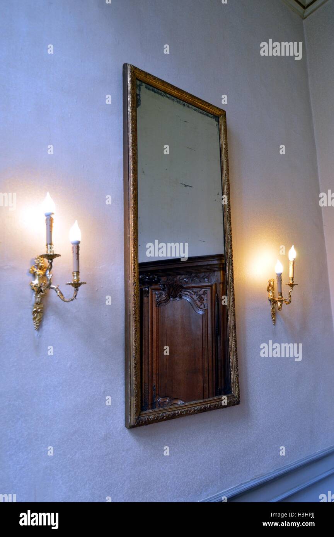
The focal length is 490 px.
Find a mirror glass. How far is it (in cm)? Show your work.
Pixel: (179, 253)
Edges: (171, 95), (184, 403)
Apparent size = sqrt((184 - 171)**2 + (403 - 95)**2) = 308 px
Actual size ~ 125.6 cm
Distance from the camera = focal length * actual size / apparent size = 490 * 125.6 / 308 = 199.8 cm
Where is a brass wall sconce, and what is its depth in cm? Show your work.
Pixel: (47, 265)
Edges: (36, 330), (49, 194)
Apparent size = sqrt((49 - 36)**2 + (330 - 194)**2) = 137 px
Actual size ~ 45.0 cm
Distance from the camera = focal length * actual size / apparent size = 490 * 45.0 / 137 = 160.9 cm
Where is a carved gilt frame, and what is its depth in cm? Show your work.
Pixel: (133, 265)
Edges: (155, 77), (171, 418)
Apparent size = sqrt((171 - 155)**2 + (418 - 77)**2) = 341 px
Actual size ~ 130.3 cm
Distance from the camera = focal length * actual size / apparent size = 490 * 130.3 / 341 = 187.2 cm
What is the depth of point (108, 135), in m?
1.894
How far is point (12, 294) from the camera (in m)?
1.606
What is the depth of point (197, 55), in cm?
229.8
